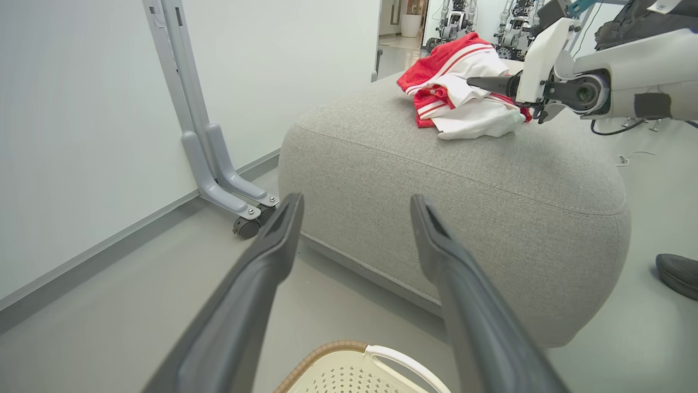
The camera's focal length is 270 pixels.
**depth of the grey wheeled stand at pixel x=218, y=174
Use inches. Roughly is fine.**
29 in

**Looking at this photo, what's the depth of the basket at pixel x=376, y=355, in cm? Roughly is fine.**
33 cm

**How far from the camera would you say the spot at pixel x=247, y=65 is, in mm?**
733 mm

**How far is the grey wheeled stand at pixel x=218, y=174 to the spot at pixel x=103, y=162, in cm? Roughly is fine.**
26 cm

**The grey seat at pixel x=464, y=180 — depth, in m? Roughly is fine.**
0.35 m

